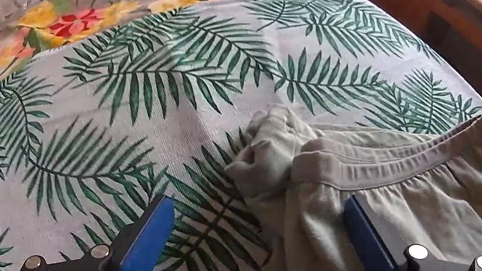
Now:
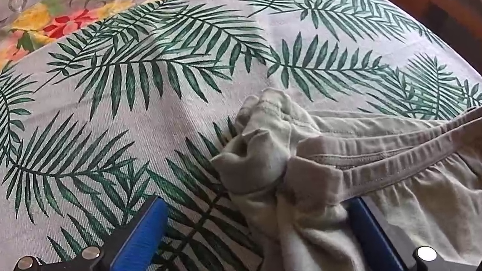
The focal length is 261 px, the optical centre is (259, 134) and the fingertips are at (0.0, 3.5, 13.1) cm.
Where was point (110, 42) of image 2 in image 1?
[125, 50]
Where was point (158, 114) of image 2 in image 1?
[175, 123]
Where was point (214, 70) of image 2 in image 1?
[226, 83]
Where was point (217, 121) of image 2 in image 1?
[229, 132]
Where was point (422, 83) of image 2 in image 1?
[417, 98]
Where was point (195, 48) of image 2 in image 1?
[207, 61]
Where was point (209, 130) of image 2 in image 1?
[222, 140]
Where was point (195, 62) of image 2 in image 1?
[208, 74]
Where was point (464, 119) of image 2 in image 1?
[453, 133]
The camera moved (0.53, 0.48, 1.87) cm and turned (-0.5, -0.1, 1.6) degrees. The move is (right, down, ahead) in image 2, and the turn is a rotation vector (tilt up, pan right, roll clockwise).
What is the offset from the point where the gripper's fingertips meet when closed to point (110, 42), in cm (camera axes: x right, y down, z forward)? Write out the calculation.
In image 1: (125, 50)
Lens distortion: too large to triangulate
Estimated depth ≈ 19.6 cm
Right of the camera ≈ -13.4 cm
Down from the camera ≈ -8.2 cm
Offset = (right, down, depth) − fingertips = (-13.4, -8.2, 19.6) − (0.0, 3.5, 13.1) = (-13.4, -11.7, 6.5) cm
Between the fingers? no
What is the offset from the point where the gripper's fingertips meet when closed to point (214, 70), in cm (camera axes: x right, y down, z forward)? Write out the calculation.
In image 1: (226, 83)
Lens distortion: small
Without the rotation = (226, 83) rotated by (0.5, 0.1, -1.6) degrees = (225, 82)
Shift in y = 82 − 70 = 12 px
Pixels from centre = 82 − 134 = -52 px
Depth = (focal length × move down − pixels from centre × move ahead) ÷ shift = (261 × 0.48 − (-52) × 1.87) ÷ 12 = (125.28 − (-97.24)) ÷ 12 = 222.52 ÷ 12 = 18.5 cm
Right of the camera ≈ -3.3 cm
Down from the camera ≈ -4.7 cm
Offset = (right, down, depth) − fingertips = (-3.3, -4.7, 18.5) − (0.0, 3.5, 13.1) = (-3.3, -8.2, 5.4) cm
Between the fingers? no
